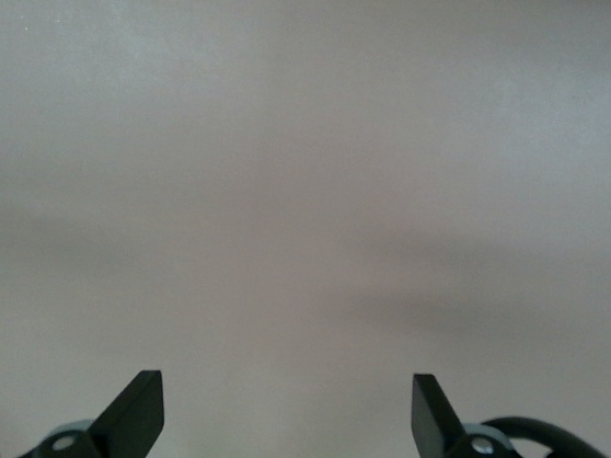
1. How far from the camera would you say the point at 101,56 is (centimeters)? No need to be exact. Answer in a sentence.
The camera sees the point at 101,56 at a depth of 52 centimeters.
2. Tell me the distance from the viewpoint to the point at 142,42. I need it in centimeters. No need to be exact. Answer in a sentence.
The point at 142,42 appears at a camera distance of 51 centimeters.
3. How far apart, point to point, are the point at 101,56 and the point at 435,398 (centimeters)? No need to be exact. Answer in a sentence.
The point at 101,56 and the point at 435,398 are 55 centimeters apart.
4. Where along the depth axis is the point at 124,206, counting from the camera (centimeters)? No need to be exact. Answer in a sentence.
The point at 124,206 has a depth from the camera of 56 centimeters.
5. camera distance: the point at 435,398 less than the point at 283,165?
yes
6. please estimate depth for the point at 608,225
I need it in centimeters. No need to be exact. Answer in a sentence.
The distance between the lens and the point at 608,225 is 56 centimeters.
